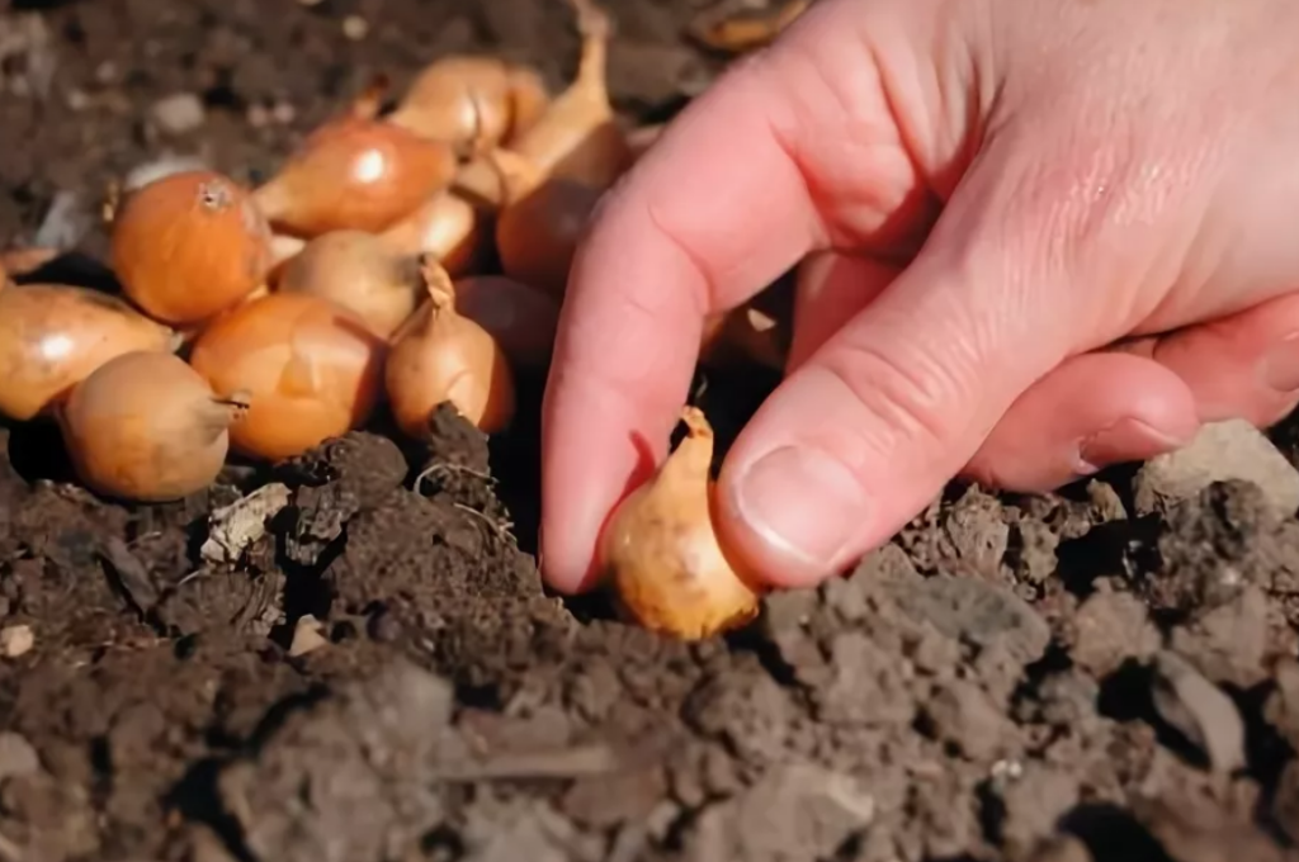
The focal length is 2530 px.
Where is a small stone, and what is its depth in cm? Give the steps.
Pixel: (1199, 711)
Edge pixels: (1155, 656), (1242, 765)
Size in the image = √((1242 - 1155)² + (765 - 656)²) = 139 px
Physical size ≈ 1.7 cm
Depth = focal length · physical size / size in the image = 2530 · 1.7 / 139 = 30.9 cm
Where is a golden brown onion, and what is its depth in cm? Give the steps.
Pixel: (678, 548)
Edge pixels: (683, 411), (688, 639)
Size in the image = √((688 - 683)² + (639 - 411)²) = 228 px
Physical size ≈ 2.9 cm
Depth = focal length · physical size / size in the image = 2530 · 2.9 / 228 = 32.2 cm
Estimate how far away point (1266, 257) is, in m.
0.351
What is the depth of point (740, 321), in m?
0.403
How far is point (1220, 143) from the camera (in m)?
0.343
